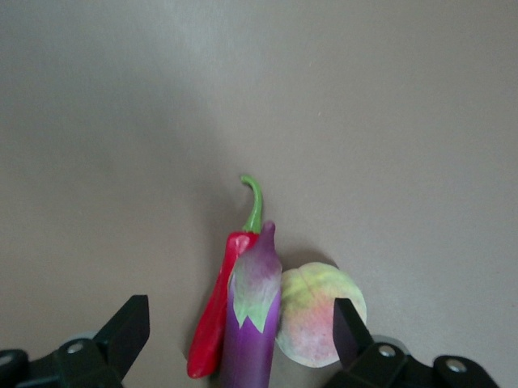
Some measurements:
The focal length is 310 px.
### If you number the objects in this photo along a horizontal line so that the pinkish-green peach at x=312, y=286 gets a larger number than the red chili at x=205, y=351, do you start counting from the right or left?
left

### Rotate the picture so its left edge becomes the top. Is the red chili at x=205, y=351 now below or above the pinkish-green peach at x=312, y=286?
above

